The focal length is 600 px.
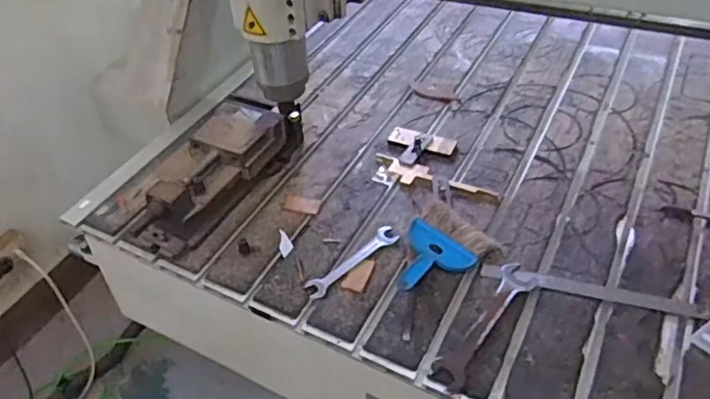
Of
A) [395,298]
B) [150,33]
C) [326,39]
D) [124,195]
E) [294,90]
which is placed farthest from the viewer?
[326,39]

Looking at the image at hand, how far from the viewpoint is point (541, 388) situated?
843 mm

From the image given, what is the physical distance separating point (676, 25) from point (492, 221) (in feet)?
1.340

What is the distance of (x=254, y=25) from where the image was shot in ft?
3.161

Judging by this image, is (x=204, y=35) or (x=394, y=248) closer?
(x=394, y=248)

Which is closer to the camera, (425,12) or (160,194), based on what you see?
(160,194)

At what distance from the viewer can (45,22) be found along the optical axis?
153.0 cm

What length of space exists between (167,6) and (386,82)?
531 millimetres

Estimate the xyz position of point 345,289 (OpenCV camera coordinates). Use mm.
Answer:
(-17, 145, 977)

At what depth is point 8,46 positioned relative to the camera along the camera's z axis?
1480mm

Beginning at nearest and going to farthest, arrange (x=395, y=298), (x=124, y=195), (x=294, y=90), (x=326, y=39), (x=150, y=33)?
(x=395, y=298) < (x=294, y=90) < (x=124, y=195) < (x=150, y=33) < (x=326, y=39)

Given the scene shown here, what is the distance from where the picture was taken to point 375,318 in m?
0.929

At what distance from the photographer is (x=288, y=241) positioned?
105.7 cm

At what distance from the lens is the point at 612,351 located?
34.99 inches

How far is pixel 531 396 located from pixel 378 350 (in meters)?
0.213

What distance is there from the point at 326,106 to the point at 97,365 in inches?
40.64

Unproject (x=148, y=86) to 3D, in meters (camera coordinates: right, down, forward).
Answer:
(-0.474, -0.260, 1.341)

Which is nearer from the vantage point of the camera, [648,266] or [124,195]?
[648,266]

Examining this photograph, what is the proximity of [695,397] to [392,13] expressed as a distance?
1212 millimetres

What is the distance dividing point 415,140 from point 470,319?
0.428 m

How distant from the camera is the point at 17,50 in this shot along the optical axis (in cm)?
150.0

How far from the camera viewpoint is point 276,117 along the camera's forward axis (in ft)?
3.815

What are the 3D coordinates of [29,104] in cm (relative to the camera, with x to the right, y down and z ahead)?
(-88.9, -25.8, 157.4)
